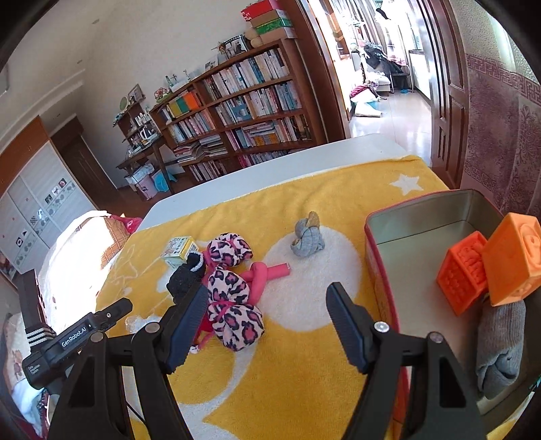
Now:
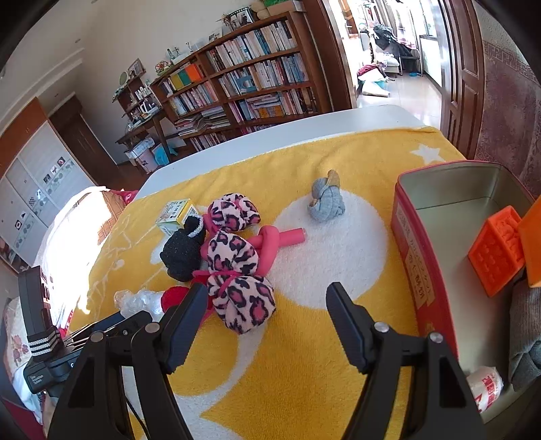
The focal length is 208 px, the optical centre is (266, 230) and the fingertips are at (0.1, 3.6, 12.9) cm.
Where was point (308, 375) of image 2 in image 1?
[293, 385]
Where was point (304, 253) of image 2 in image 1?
[289, 284]
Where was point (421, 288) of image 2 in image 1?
[385, 313]
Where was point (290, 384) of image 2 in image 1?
[279, 393]
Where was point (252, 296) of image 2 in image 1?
[244, 321]
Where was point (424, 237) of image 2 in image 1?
[383, 271]
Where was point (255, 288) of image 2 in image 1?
[246, 315]
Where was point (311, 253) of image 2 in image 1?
[294, 284]
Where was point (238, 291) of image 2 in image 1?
[233, 317]
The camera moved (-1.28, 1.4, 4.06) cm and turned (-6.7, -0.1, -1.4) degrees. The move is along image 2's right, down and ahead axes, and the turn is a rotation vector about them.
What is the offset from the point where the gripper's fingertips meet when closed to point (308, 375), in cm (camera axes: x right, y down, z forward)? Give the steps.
Same point in image 1: (293, 385)
Lens distortion: too large to triangulate
Estimated depth ≈ 13.2 cm
Right of the camera ≈ 3.3 cm
Down from the camera ≈ 11.4 cm
Offset = (right, down, depth) - fingertips = (3.3, 11.4, 13.2) - (0.1, 3.6, 12.9) = (3.2, 7.8, 0.3) cm
Between the fingers? no
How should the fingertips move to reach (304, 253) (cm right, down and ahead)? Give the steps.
Same point in image 1: (289, 284)
Lens distortion: small
Without the rotation = (289, 284) rotated by (6.7, 0.1, 1.4) degrees = (288, 259)
Disparity in x = 288 - 304 = -16 px
Pixels from centre = 288 - 266 = 22 px
Depth = (focal length * move right - pixels from centre * move ahead) / disparity = (208 * (-1.28) - 22 * 4.06) / (-16) = (-266.24 - 89.32) / (-16) = -355.56 / (-16) = 22.2 cm
Right of the camera ≈ 4.2 cm
Down from the camera ≈ 2.4 cm
Offset = (right, down, depth) - fingertips = (4.2, 2.4, 22.2) - (0.1, 3.6, 12.9) = (4.1, -1.2, 9.3) cm
Between the fingers? no
